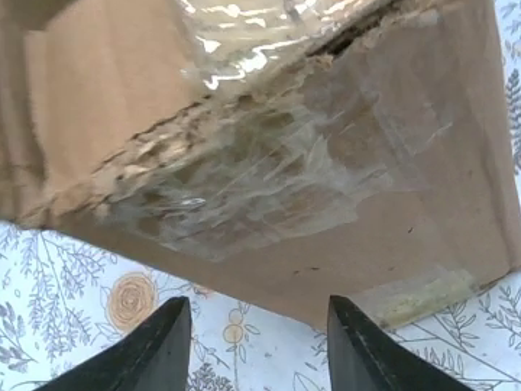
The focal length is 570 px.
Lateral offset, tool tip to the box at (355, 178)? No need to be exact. 0.02 m to the right
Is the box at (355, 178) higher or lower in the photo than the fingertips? higher
